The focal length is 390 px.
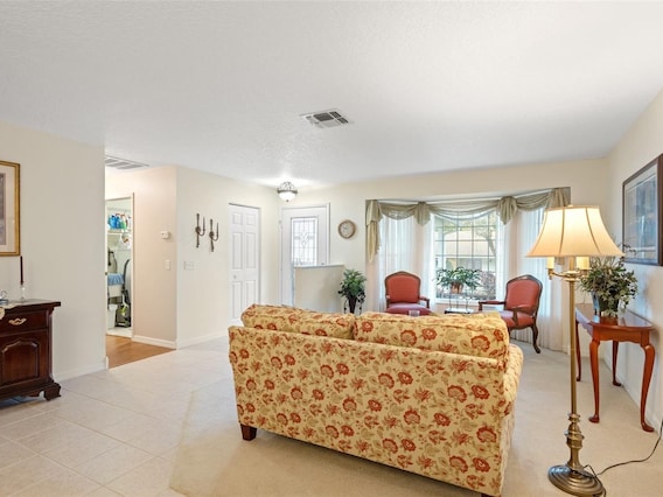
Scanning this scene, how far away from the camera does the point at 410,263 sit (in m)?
6.17

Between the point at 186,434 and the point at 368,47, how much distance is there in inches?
109

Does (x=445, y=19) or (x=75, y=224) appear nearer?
(x=445, y=19)

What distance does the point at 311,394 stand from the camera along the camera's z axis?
7.68 ft

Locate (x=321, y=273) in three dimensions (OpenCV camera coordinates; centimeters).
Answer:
(-14, 37, 569)

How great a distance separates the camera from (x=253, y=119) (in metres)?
3.31

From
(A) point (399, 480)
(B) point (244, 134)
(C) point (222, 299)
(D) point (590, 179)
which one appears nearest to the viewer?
(A) point (399, 480)

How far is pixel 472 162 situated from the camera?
4835 millimetres

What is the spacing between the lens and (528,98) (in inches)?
111

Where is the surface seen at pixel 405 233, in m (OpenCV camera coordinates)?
(1.18, -0.23, 6.22)

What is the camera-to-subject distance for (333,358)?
7.34 feet

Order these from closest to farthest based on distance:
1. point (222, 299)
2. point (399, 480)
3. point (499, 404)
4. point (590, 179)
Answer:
point (499, 404)
point (399, 480)
point (590, 179)
point (222, 299)

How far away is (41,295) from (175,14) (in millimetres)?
3151

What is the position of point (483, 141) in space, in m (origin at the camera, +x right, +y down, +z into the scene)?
(1.54, -1.08, 3.92)

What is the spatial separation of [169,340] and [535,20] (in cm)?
508

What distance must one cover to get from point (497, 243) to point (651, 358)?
129 inches

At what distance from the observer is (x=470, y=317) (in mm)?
2142

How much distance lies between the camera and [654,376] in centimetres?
279

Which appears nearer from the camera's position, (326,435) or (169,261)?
(326,435)

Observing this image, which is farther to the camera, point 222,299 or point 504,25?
point 222,299

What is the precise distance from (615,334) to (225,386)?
3.26 metres

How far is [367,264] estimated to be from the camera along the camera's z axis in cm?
619

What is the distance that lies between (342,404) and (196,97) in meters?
2.33
